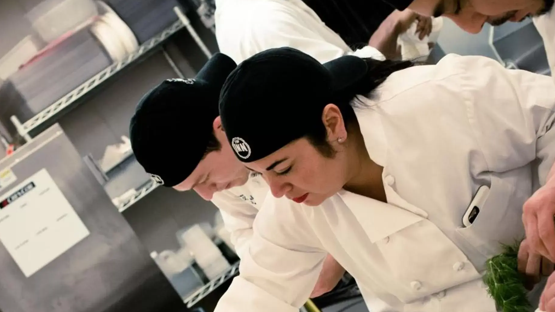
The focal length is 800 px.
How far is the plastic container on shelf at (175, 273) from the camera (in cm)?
465.6
